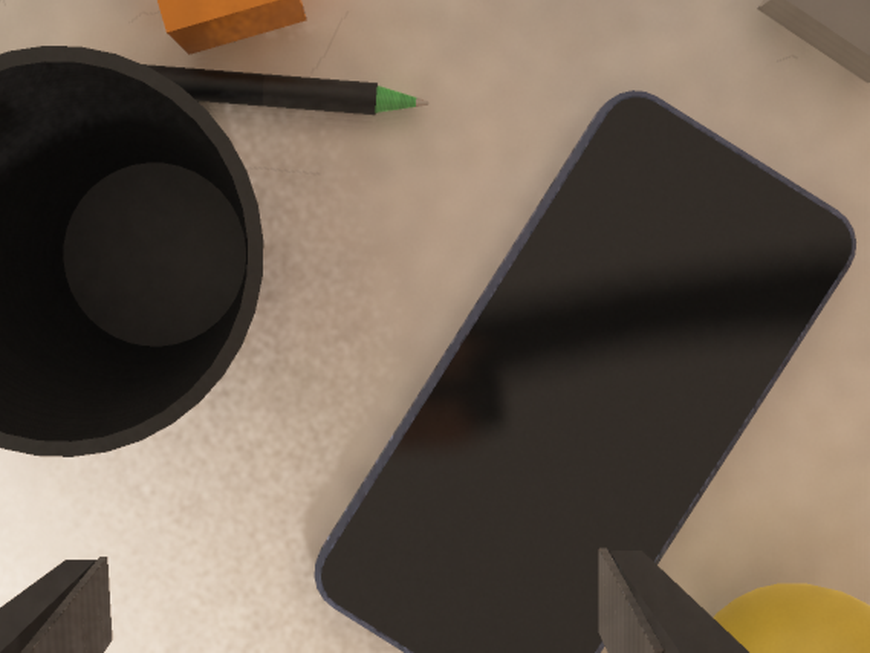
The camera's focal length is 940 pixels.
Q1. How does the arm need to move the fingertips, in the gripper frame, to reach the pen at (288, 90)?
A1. 0.022 m left, 0.091 m up and 0.101 m forward, relative to the hand.

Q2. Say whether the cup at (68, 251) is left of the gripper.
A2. Yes

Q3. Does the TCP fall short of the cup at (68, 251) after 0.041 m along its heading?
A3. Yes

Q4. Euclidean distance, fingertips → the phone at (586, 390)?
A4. 0.112 m away.

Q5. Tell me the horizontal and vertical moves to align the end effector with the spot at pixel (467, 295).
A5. I'd say 0.025 m right and 0.037 m up.

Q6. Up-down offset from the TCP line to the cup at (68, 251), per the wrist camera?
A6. Around 0.049 m up, I think.

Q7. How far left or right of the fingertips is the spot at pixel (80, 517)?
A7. Should be 0.080 m left.

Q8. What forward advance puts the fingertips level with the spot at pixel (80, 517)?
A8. 0.101 m more.

